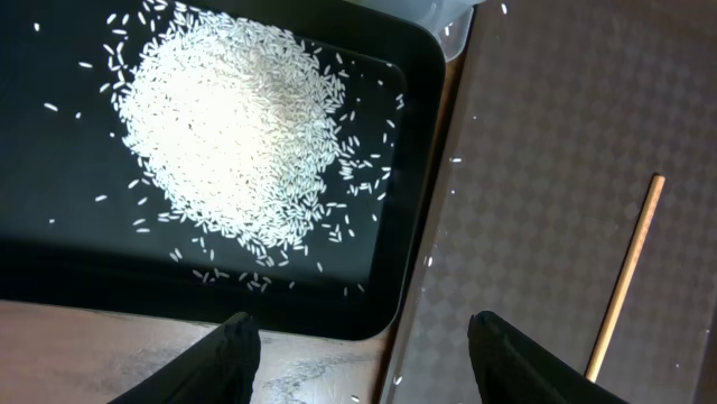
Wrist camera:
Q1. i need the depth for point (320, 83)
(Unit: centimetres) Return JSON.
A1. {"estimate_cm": 23.8}

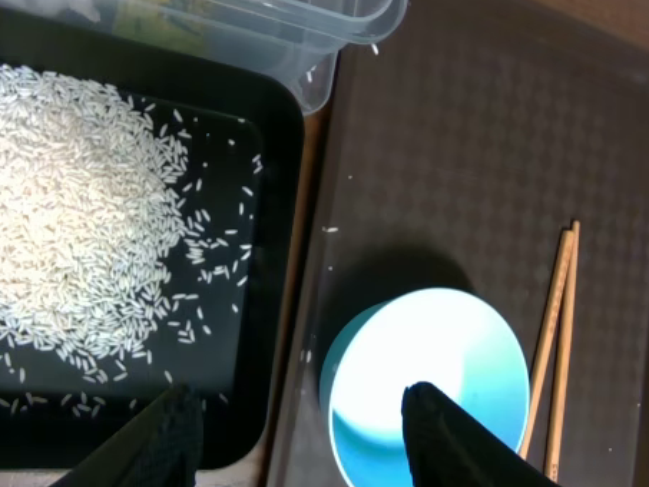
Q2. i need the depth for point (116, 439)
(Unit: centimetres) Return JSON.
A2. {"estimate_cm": 6.7}

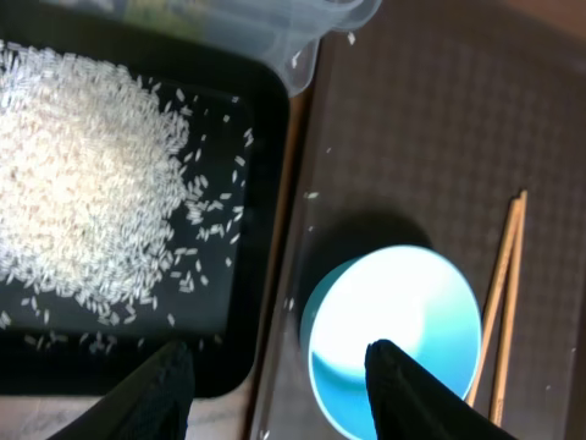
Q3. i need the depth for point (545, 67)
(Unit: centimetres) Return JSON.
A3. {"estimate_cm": 34.7}

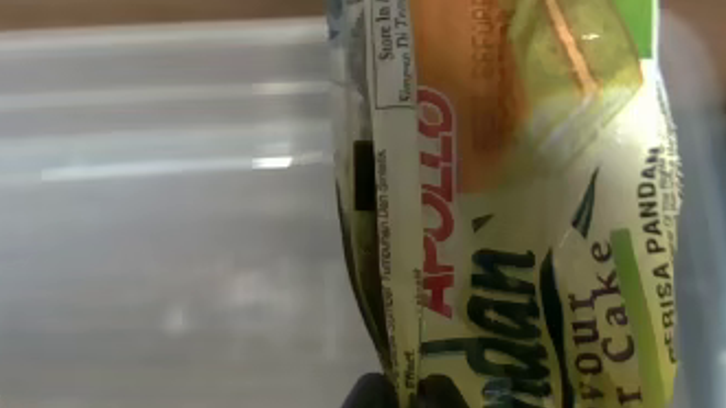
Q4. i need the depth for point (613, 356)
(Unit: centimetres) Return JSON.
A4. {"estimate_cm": 9.1}

